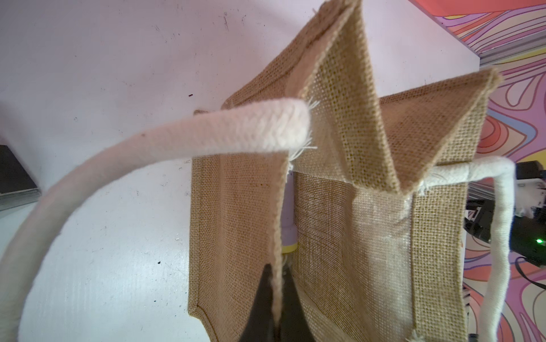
Question: I'd like to know the distance between the surface at (111,193) and the surface at (264,300). Measure in inches.
Answer: Straight line: 8.9 in.

Question: Depth check: which is nearer the camera, the surface at (446,46) or the surface at (171,204)?
Answer: I'd say the surface at (171,204).

Question: Nearer to camera: the surface at (191,290), or the surface at (402,40)?
Answer: I'd say the surface at (191,290).

Question: Given 3.4 in, is the surface at (82,316) nearer the camera than that? (yes/no)
Answer: No

